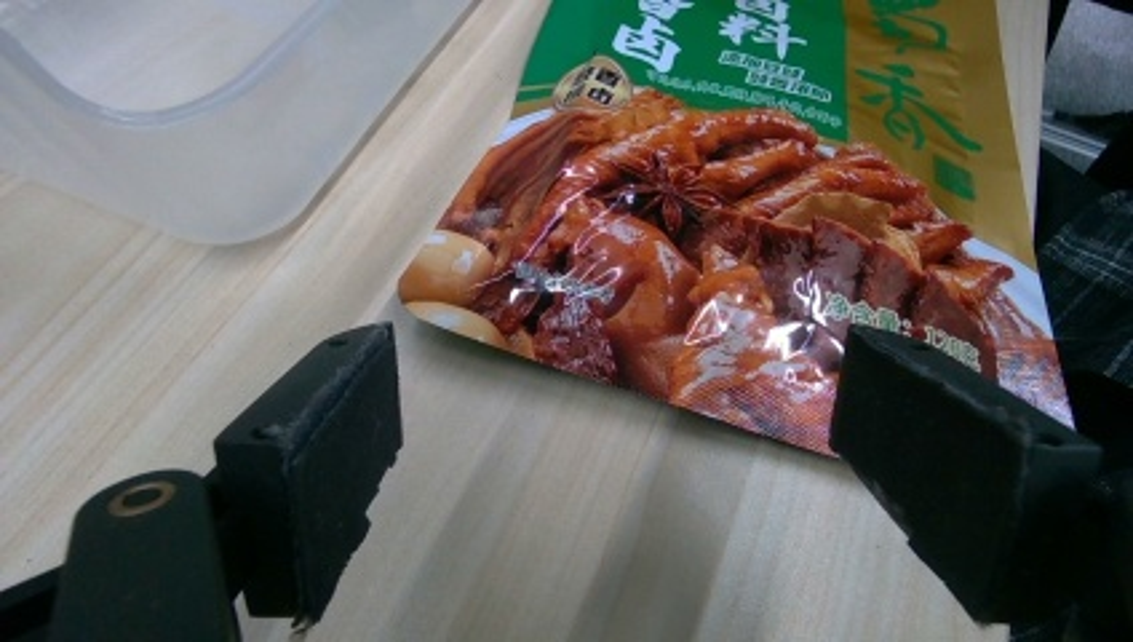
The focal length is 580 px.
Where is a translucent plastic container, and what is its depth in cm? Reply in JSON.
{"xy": [191, 108], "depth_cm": 10.6}
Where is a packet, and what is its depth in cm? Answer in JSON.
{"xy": [741, 191], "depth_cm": 15.9}
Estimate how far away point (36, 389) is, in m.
0.131
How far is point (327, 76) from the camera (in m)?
0.136
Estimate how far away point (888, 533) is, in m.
0.130
